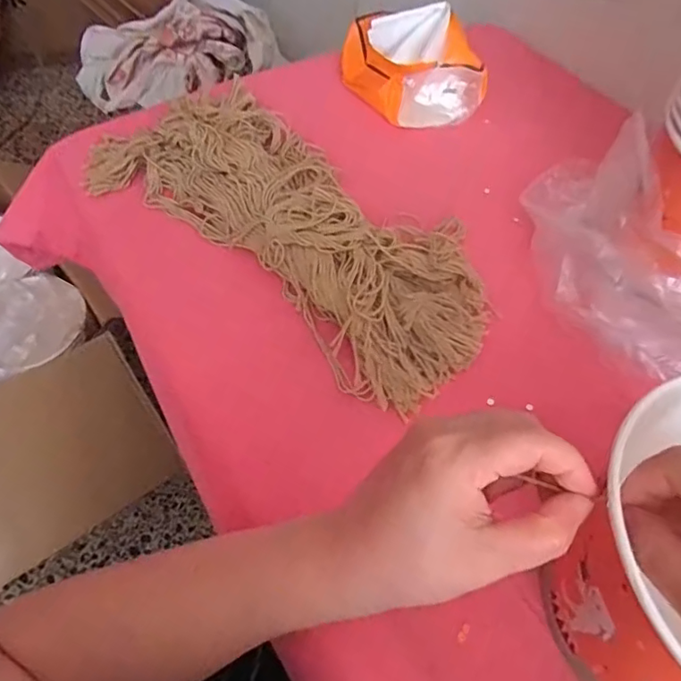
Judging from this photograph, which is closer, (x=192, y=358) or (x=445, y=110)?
(x=192, y=358)

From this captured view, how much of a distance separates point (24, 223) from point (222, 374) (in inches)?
11.74

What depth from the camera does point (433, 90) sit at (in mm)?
591

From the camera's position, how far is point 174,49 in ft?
3.407

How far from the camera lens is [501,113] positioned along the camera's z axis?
598mm

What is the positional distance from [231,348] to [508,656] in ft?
0.946

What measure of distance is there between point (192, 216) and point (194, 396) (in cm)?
16.3

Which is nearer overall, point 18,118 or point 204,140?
point 204,140

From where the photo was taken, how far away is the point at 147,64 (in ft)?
3.474

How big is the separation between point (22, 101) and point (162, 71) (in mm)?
1254

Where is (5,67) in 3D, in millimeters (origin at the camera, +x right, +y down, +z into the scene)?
(-1211, -988, 1955)

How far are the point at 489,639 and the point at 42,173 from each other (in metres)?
0.557

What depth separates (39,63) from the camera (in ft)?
6.610

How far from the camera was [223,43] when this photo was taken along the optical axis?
3.420 feet

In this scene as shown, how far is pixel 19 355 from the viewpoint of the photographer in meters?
0.721

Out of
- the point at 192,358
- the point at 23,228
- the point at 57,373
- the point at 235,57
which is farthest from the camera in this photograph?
the point at 235,57

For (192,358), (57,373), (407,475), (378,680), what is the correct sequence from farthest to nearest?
1. (57,373)
2. (192,358)
3. (378,680)
4. (407,475)

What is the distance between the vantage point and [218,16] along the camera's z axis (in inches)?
40.42

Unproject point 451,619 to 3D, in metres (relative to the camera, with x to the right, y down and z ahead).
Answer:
(0.065, 0.162, 0.314)

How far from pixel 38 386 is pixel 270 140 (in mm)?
506

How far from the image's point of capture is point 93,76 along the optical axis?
1.130 metres

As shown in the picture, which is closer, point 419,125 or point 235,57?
point 419,125

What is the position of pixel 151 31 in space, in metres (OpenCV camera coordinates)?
(-0.364, -0.594, 1.040)
